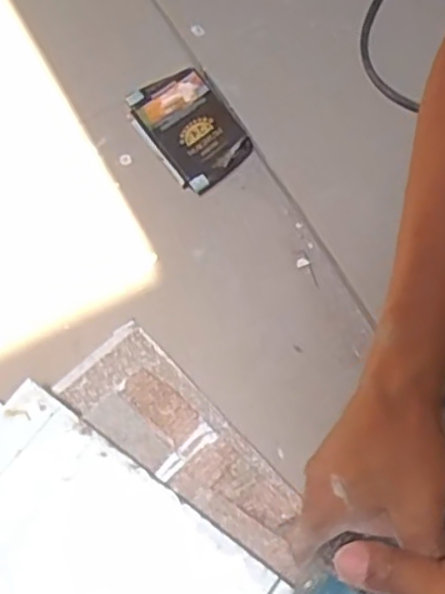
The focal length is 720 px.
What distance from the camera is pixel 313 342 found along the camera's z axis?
543 mm

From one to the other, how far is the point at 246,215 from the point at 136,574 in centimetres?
27.8

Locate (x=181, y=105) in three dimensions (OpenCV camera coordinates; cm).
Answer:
(-3.3, -16.2, 61.2)

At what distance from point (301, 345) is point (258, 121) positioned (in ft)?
0.65

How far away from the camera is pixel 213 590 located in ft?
1.50

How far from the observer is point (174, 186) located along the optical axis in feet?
1.95

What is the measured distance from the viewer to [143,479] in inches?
19.12

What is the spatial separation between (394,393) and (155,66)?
0.39 m

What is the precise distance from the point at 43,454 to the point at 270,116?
324mm

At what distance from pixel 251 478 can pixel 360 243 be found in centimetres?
24.2

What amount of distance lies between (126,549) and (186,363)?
138mm

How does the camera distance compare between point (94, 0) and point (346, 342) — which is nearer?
point (346, 342)

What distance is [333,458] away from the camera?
1.257ft

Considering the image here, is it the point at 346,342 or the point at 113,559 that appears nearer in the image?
the point at 113,559

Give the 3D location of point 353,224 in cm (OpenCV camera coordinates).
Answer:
(11.6, -6.4, 62.4)

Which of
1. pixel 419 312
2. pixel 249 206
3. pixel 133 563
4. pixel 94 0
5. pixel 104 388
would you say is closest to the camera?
pixel 419 312

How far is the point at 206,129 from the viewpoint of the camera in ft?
1.96

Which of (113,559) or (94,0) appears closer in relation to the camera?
(113,559)

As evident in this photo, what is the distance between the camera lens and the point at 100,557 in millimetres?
467

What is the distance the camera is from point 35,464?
1.620 ft

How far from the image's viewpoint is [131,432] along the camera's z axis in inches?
19.85

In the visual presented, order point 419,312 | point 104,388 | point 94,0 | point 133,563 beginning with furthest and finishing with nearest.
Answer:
point 94,0 → point 104,388 → point 133,563 → point 419,312

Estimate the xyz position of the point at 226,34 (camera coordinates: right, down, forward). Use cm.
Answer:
(0.5, -22.8, 62.3)
